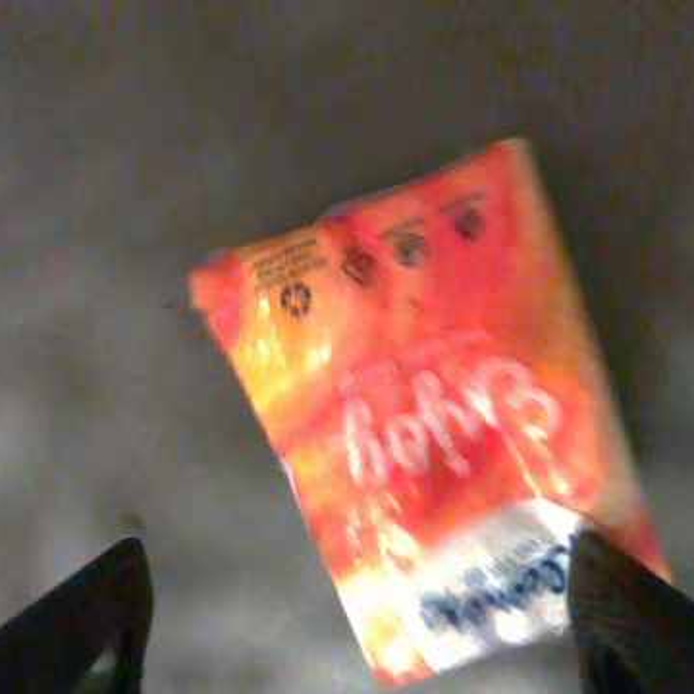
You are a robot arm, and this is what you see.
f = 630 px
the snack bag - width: 47 mm.
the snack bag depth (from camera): 83 mm.
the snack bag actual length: 70 mm.
